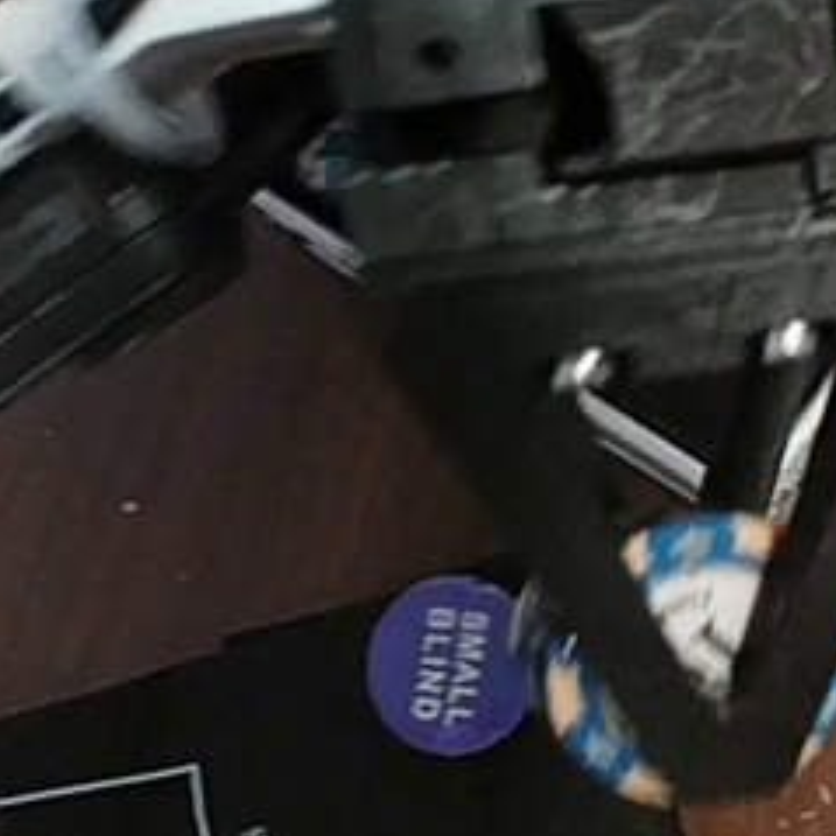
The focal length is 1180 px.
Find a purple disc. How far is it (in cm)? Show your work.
Location: (449, 690)
Endpoints: (427, 583), (464, 754)
Size in the image = √((464 - 427)² + (754 - 583)²) = 175 px
True size ≈ 4.6 cm
Distance = focal length × true size / size in the image = 1180 × 4.6 / 175 = 31.0 cm
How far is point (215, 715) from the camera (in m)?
0.32
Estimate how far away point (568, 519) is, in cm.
13.4
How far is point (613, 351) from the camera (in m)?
0.14
